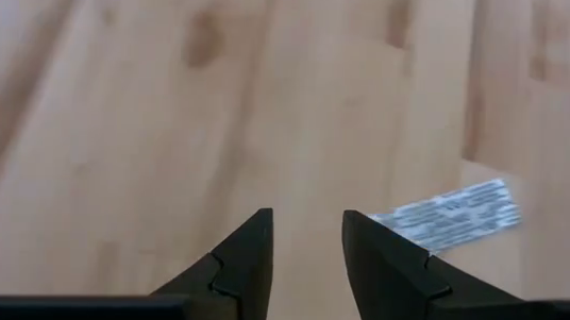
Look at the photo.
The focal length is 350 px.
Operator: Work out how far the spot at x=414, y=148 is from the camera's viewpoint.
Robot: ~19.9 cm
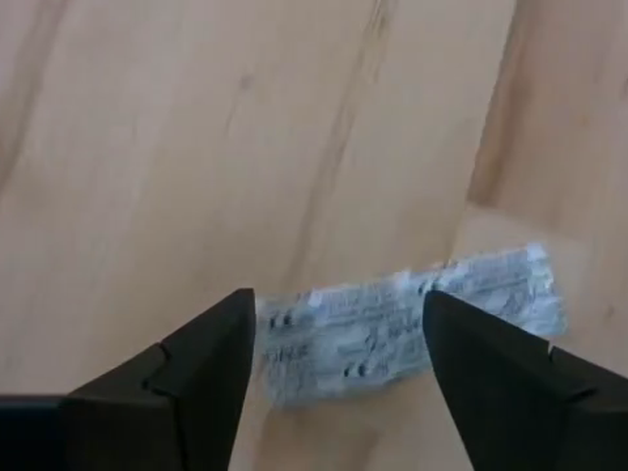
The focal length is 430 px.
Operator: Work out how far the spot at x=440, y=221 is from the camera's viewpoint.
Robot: ~13.5 cm
